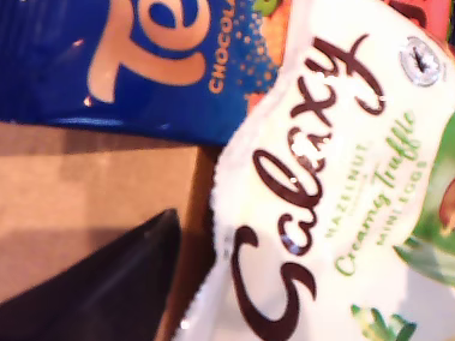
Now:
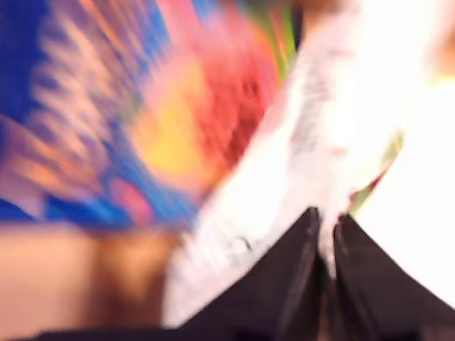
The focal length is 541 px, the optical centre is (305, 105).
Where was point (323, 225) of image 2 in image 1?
moved
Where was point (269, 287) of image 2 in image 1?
on the gripper
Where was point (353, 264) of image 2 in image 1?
on the gripper
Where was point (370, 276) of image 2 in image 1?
on the gripper
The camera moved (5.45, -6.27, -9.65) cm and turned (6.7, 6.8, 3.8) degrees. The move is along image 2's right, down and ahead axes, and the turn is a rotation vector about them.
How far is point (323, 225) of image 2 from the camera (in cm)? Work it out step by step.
In image 1: it moved, so can't triangulate
Depth: about 11.7 cm
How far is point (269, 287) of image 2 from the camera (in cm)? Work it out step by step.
In image 1: it moves with the camera, so can't triangulate
Depth: about 9.1 cm
